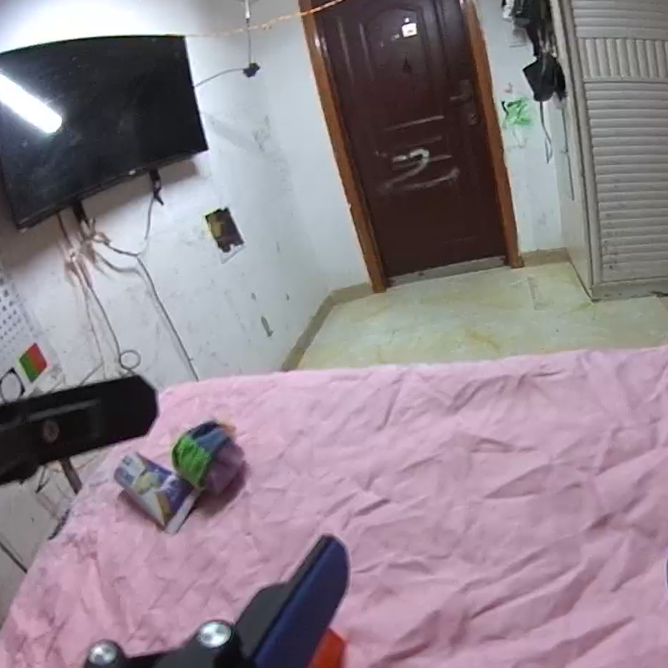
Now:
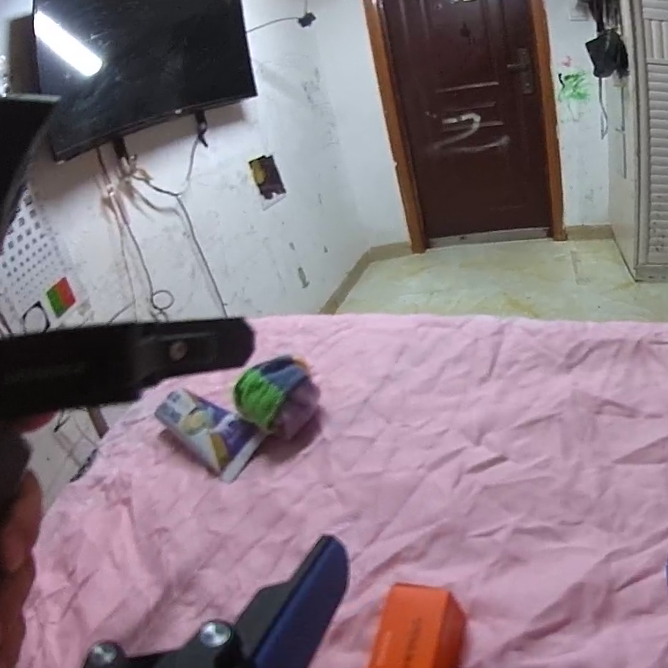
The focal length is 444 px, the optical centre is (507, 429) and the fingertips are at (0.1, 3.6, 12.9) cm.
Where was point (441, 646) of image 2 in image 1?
[320, 667]
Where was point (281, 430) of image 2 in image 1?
[211, 486]
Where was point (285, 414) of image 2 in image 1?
[212, 472]
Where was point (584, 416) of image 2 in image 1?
[462, 455]
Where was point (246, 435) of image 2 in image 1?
[185, 492]
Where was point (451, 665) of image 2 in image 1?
out of view
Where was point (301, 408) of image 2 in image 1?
[226, 467]
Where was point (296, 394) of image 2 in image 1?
[220, 454]
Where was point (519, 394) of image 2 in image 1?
[408, 439]
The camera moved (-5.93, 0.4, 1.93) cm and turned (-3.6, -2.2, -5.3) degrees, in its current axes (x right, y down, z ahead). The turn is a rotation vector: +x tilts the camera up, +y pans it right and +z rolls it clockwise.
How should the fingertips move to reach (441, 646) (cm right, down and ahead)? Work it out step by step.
In image 1: (320, 667)
Lens distortion: too large to triangulate
Depth by eye ≈ 13.9 cm
Right of the camera ≈ -2.3 cm
Down from the camera ≈ 7.5 cm
From the fingertips = (right, down, depth) − fingertips = (-2.3, 7.5, 13.9) − (0.1, 3.6, 12.9) = (-2.4, 3.9, 1.0) cm
Between the fingers? no
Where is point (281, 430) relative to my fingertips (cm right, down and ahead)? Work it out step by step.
In image 1: (211, 486)
Lens distortion: too large to triangulate
Depth by eye ≈ 24.5 cm
Right of the camera ≈ -13.7 cm
Down from the camera ≈ 0.0 cm
From the fingertips = (right, down, depth) − fingertips = (-13.7, 0.0, 24.5) − (0.1, 3.6, 12.9) = (-13.8, -3.6, 11.6) cm
Between the fingers? no
